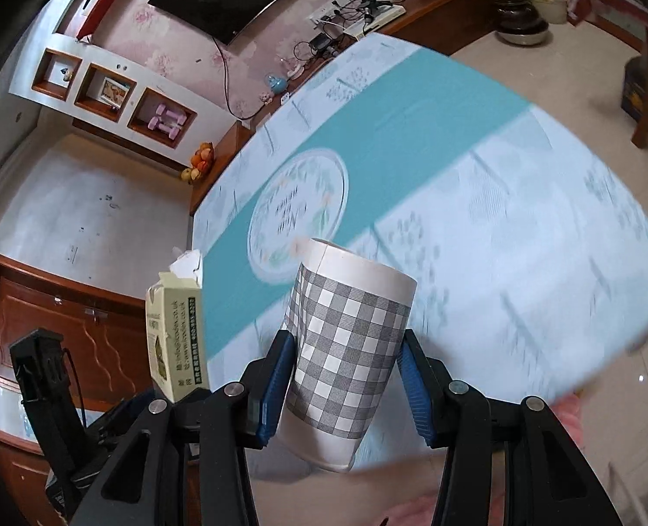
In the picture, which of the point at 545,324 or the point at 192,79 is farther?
the point at 192,79

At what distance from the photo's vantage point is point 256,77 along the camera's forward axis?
4.446 ft

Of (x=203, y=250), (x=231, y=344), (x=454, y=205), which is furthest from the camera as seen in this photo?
(x=203, y=250)

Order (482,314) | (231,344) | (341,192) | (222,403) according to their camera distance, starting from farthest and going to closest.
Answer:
(231,344) → (341,192) → (482,314) → (222,403)

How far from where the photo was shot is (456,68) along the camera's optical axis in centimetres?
22.0

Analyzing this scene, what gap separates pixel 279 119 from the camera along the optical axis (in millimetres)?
470

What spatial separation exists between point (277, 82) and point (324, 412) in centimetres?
172.3

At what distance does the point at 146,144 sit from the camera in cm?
136.2

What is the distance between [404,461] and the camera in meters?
0.155

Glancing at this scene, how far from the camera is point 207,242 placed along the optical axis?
1.700 feet

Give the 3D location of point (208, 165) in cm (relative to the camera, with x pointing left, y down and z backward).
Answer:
(65.8, -55.0, -135.4)

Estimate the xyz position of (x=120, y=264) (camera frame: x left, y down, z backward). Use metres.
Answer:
(1.829, -0.010, -1.904)

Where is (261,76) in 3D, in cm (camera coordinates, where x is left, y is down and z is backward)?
(40.8, -116.6, -135.9)

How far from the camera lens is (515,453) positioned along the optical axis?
0.162ft

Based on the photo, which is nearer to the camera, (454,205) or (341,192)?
(454,205)

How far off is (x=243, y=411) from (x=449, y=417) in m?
0.067

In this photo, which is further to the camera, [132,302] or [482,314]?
[132,302]

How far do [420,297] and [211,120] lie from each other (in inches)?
68.03

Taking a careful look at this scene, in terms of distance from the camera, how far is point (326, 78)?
407mm

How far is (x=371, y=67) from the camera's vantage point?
328mm

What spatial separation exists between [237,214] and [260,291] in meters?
0.185

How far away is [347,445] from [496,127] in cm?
25.2

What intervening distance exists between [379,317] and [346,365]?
0.022 metres
